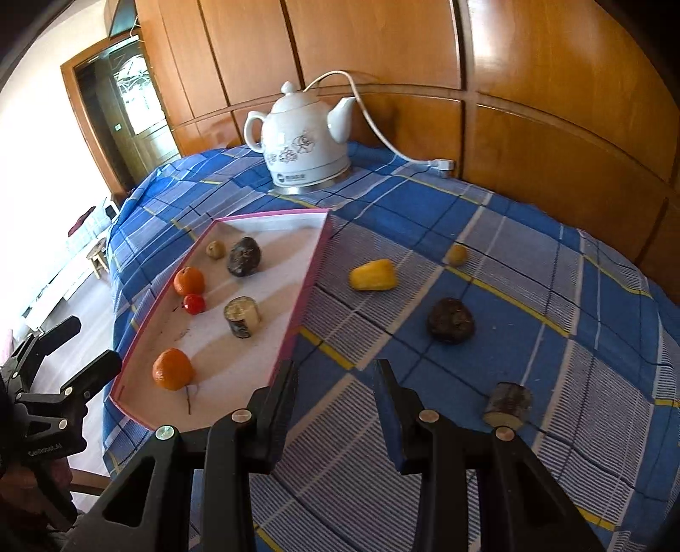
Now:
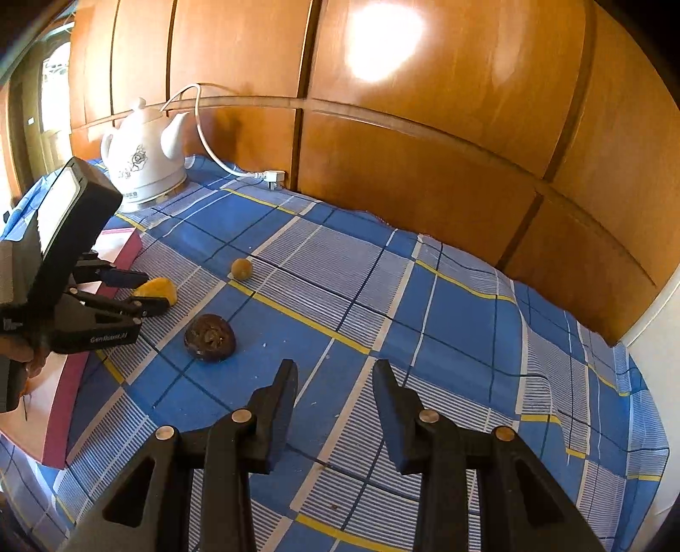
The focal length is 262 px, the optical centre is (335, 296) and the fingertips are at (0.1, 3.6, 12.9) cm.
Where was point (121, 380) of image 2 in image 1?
[349, 366]
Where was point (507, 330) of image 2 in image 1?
[648, 323]
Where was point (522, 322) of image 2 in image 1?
[658, 316]
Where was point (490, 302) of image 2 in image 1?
[636, 297]
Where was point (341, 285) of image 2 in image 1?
[539, 274]
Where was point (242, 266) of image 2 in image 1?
[461, 252]
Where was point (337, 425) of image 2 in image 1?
[553, 399]
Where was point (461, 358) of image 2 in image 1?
[623, 345]
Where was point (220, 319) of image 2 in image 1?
[461, 302]
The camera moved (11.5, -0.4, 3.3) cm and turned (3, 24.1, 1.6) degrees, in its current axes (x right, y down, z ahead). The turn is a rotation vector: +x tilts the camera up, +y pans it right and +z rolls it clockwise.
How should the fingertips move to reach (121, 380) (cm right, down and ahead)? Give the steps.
Match in image 1: (349, 366)
Lens distortion: too large to triangulate
Depth by eye ≈ 16.6 cm
Right of the camera ≈ -19.0 cm
Down from the camera ≈ 7.5 cm
Offset = (right, down, depth) - fingertips = (-19.0, 7.5, 16.6) - (0.1, 3.6, 12.9) = (-19.1, 3.9, 3.7) cm
Between the fingers? no
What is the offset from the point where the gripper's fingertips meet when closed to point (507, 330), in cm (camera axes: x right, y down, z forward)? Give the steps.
Match in image 1: (648, 323)
Lens distortion: too large to triangulate
Depth by eye ≈ 26.6 cm
Right of the camera ≈ 20.9 cm
Down from the camera ≈ 4.1 cm
Offset = (right, down, depth) - fingertips = (20.9, 4.1, 26.6) - (0.1, 3.6, 12.9) = (20.8, 0.5, 13.7) cm
Between the fingers? no
